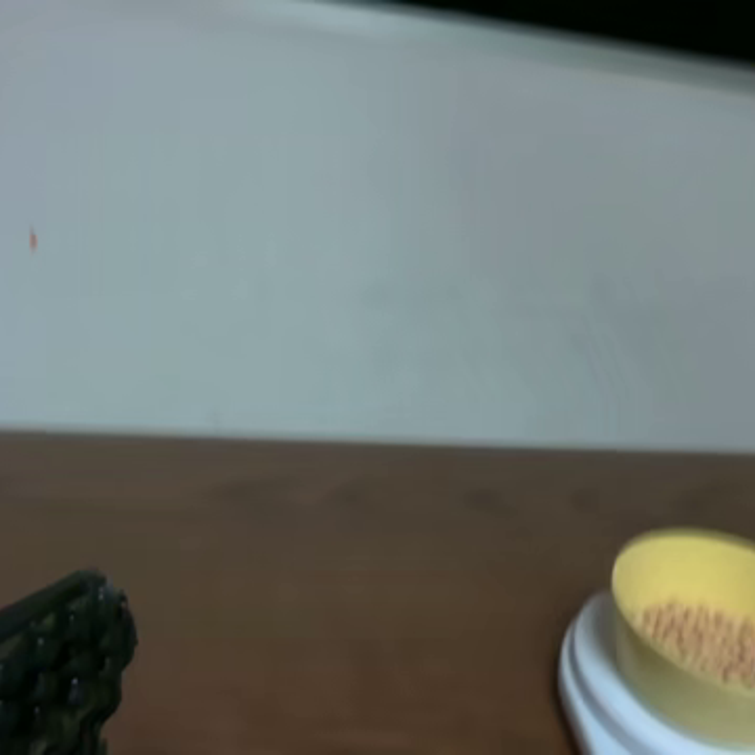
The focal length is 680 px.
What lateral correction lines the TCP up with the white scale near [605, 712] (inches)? Right: 2.9 inches
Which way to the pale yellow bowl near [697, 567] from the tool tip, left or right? Right
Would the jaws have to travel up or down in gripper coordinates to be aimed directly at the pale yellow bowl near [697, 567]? Down
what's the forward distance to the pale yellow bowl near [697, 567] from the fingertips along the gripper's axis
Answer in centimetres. 23.4 centimetres
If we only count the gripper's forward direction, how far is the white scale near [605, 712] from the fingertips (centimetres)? 15.1 centimetres
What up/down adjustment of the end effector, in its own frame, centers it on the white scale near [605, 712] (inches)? Down: 8.4 inches
